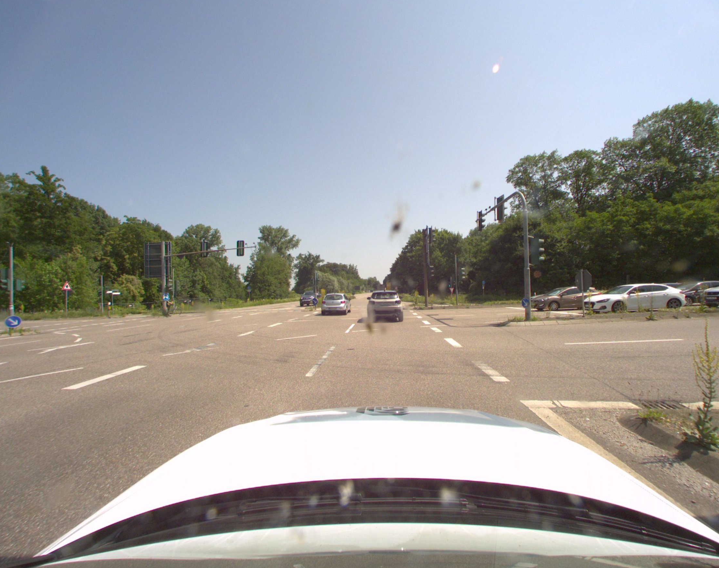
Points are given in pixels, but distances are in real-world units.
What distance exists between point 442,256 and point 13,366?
155 feet

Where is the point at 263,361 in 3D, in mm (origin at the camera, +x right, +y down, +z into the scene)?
(-2038, 1657, 6918)

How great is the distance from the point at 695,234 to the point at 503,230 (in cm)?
1818

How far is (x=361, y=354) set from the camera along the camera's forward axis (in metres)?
7.50

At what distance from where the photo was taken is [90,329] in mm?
19693

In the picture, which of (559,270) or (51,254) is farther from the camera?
(51,254)

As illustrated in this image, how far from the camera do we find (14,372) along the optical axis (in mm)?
6911

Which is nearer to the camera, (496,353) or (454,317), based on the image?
(496,353)

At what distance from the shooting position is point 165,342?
35.3 ft

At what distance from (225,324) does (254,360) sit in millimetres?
11491

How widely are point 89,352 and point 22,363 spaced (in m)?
1.41

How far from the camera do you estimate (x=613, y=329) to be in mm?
9612

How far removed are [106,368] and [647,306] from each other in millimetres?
20659

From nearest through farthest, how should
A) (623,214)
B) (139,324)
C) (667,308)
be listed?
(667,308) < (139,324) < (623,214)

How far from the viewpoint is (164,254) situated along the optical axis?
93.4 ft

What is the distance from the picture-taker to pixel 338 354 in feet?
24.4

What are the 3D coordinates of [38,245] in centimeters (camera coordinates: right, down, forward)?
(-5831, -701, 6139)

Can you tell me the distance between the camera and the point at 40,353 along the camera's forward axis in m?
9.79

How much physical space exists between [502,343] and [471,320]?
6.63m

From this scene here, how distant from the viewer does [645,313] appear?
12.5m

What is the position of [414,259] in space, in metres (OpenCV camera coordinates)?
(11.46, -5.02, 63.26)

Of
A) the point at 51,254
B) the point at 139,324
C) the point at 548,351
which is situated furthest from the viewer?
the point at 51,254

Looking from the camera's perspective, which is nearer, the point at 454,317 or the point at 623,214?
the point at 454,317
